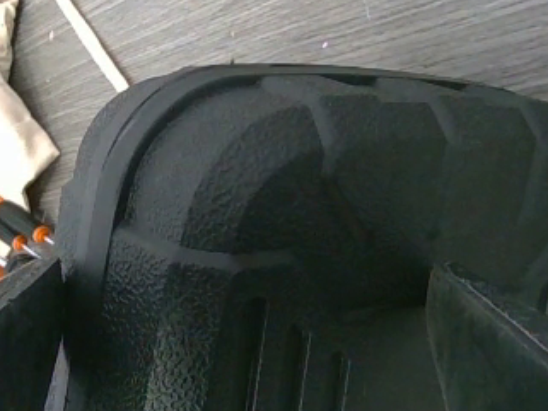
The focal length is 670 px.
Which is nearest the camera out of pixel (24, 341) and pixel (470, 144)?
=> pixel (24, 341)
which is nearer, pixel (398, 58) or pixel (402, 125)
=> pixel (402, 125)
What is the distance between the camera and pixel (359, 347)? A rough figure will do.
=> ~13 centimetres
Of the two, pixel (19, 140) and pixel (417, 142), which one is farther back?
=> pixel (19, 140)
